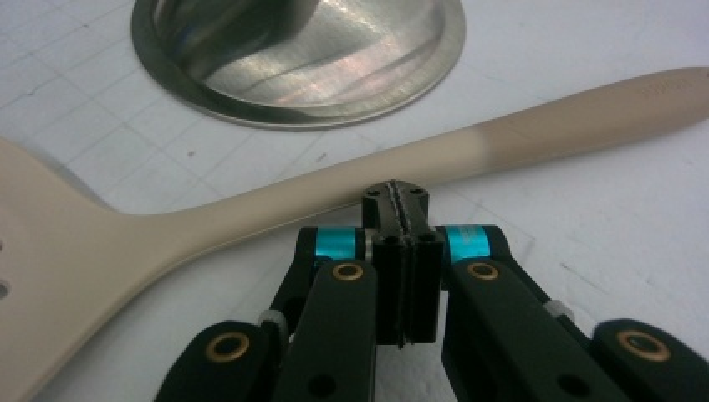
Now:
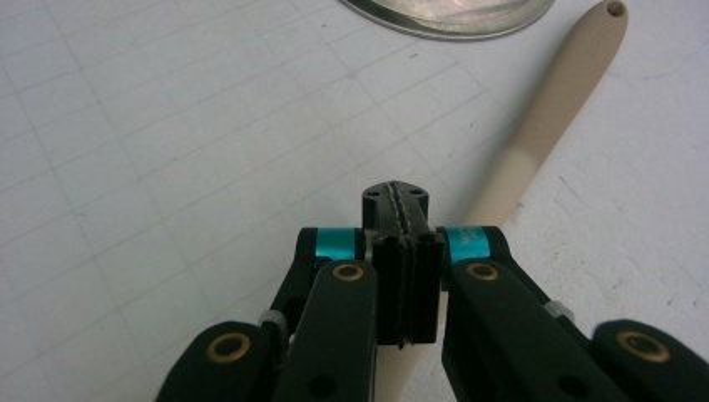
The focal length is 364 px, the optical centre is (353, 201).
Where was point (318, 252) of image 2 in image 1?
on the gripper
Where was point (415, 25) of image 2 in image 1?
[312, 118]
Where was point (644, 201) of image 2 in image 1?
[674, 262]
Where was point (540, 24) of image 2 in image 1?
[460, 68]
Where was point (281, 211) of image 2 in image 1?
out of view
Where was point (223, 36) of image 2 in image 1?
[38, 218]
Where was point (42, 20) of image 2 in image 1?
out of view
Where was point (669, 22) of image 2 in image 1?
[591, 28]
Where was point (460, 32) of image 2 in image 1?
[371, 108]
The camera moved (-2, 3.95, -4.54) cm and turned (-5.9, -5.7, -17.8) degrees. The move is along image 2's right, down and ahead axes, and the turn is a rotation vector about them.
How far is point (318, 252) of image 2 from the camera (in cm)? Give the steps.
Same point in image 1: it moves with the camera, so can't triangulate
Depth ≈ 8.3 cm
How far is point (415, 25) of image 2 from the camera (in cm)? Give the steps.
Same point in image 1: (312, 118)
Lens distortion: small
With the camera's turn undone = (312, 118) rotated by (5.9, 5.7, 17.8) degrees = (381, 75)
Disparity in y = 75 - 25 = 50 px
Pixels from centre = 75 - 201 = -126 px
Depth = (focal length * move down - pixels from centre * move ahead) / disparity = (364 * 3.95 - (-126) * (-4.54)) / 50 = (1437.8 - 572.04) / 50 = 865.76 / 50 = 17.3 cm
